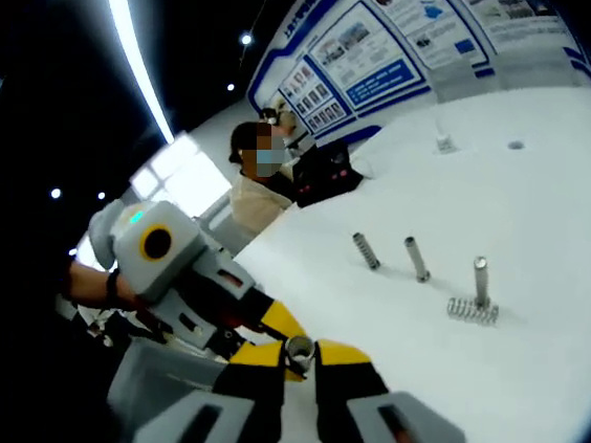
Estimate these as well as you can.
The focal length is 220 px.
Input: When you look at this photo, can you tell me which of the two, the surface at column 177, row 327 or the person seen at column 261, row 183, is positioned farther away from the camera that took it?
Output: person seen at column 261, row 183
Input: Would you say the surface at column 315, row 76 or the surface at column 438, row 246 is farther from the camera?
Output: surface at column 315, row 76
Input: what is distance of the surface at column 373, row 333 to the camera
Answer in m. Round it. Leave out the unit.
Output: 0.2
